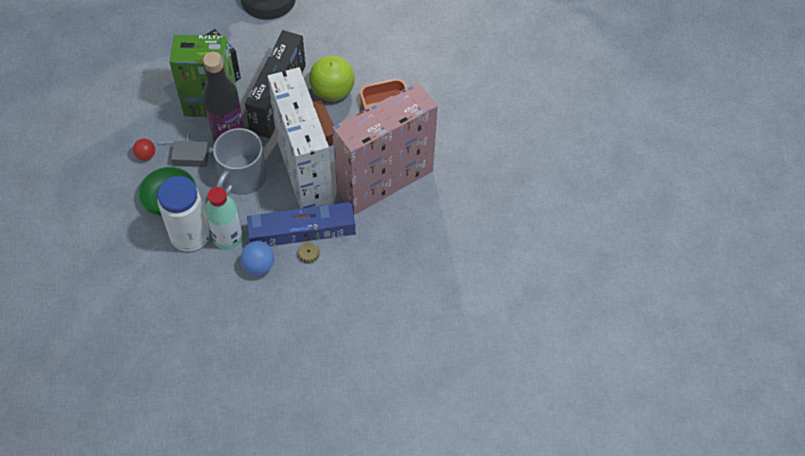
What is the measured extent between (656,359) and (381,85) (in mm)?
699

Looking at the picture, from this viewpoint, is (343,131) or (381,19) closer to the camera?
(343,131)

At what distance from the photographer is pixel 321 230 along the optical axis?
1873 mm

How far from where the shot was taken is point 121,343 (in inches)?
70.86

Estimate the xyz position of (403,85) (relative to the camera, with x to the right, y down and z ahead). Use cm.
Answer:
(0.3, -26.2, 203.0)

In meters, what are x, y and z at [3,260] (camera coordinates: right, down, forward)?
(-0.679, 0.056, 1.871)

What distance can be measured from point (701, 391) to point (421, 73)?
77.4 centimetres

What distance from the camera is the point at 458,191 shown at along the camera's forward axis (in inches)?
76.87

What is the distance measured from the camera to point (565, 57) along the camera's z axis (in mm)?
2103

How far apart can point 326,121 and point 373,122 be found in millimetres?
221

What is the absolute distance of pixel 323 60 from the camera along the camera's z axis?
6.561 feet

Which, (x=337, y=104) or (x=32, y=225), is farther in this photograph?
(x=337, y=104)

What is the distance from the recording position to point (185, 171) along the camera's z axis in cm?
193.8

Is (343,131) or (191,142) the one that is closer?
(343,131)

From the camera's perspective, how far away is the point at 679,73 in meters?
2.09

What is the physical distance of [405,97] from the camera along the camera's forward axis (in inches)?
71.09

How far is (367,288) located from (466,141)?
1.140ft

